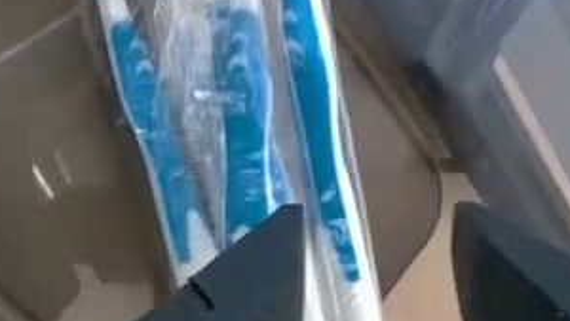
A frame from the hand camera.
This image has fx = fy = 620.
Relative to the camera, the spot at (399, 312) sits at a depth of 20.4cm.
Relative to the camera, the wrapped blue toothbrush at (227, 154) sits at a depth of 13.4cm.
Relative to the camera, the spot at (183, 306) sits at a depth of 7.1cm.
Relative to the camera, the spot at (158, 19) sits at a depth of 14.1cm.
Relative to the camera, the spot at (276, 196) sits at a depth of 13.1cm.
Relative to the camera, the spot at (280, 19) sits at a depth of 12.3cm.
